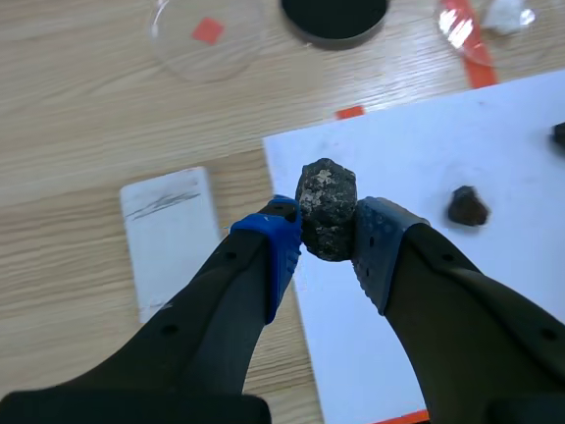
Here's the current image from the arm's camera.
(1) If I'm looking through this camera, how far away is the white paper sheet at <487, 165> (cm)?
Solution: About 26.4 cm
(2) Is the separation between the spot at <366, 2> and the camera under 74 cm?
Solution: Yes
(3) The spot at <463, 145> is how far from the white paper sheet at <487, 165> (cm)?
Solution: About 2.2 cm
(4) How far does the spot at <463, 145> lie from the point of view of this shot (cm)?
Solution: About 26.9 cm
